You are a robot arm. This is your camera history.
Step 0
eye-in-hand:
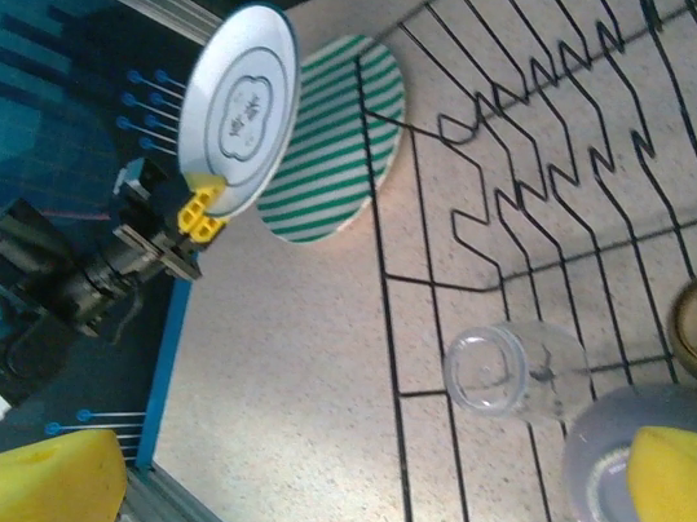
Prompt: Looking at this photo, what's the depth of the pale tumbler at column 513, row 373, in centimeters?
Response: 29.2 centimeters

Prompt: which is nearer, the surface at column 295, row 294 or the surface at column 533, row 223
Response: The surface at column 533, row 223

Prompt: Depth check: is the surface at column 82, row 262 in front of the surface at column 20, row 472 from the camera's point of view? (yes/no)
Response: No

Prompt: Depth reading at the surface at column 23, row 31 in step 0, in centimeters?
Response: 68.4 centimeters

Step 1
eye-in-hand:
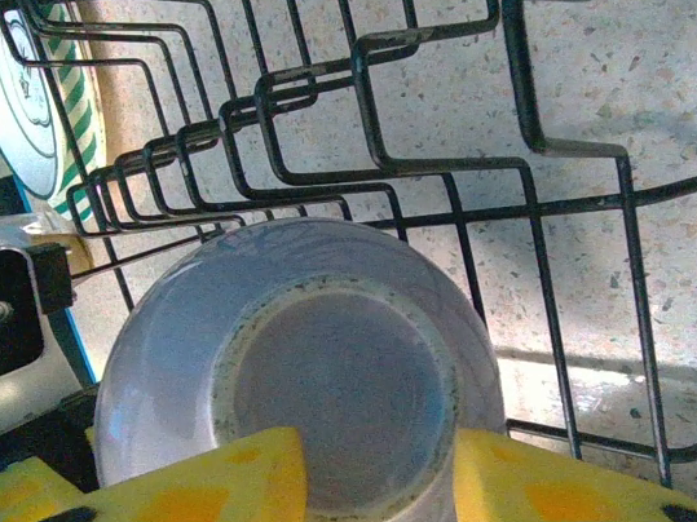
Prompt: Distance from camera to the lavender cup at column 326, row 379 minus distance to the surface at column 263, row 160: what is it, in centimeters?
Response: -16.5 centimeters

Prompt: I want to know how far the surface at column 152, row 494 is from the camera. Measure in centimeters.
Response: 6.9 centimeters

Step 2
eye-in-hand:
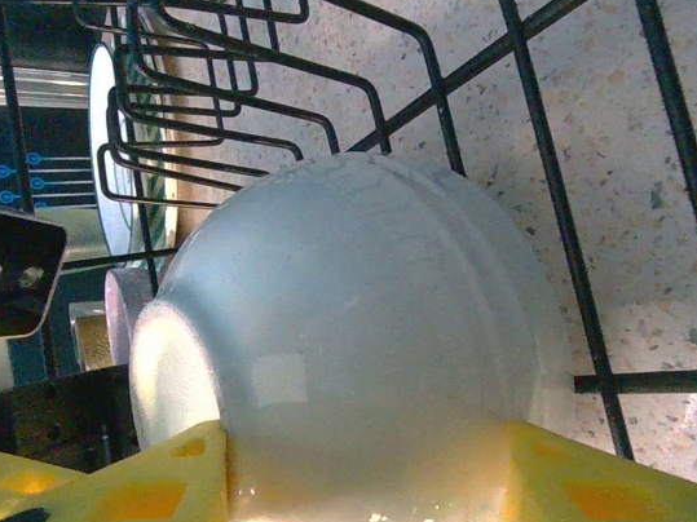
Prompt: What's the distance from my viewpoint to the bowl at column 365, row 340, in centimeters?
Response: 8.4 centimeters

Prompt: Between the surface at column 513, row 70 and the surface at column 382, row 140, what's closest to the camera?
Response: The surface at column 513, row 70

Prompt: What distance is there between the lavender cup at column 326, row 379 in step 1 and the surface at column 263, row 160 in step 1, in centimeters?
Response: 18.6 centimeters

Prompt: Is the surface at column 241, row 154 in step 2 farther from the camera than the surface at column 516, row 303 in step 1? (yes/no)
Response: Yes

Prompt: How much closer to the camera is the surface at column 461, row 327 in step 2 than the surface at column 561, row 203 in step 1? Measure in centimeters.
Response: 6.6 centimeters

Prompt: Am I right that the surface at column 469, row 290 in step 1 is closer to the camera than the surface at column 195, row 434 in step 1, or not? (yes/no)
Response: No

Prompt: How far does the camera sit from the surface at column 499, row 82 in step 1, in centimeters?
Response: 16.3 centimeters

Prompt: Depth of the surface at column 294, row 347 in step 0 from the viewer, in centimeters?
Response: 59.4 centimeters

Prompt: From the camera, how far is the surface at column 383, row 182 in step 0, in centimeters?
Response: 54.1 centimeters

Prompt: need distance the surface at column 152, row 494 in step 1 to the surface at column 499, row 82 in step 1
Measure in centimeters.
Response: 15.0 centimeters

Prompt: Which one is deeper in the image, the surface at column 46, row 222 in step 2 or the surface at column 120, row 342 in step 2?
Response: The surface at column 120, row 342 in step 2

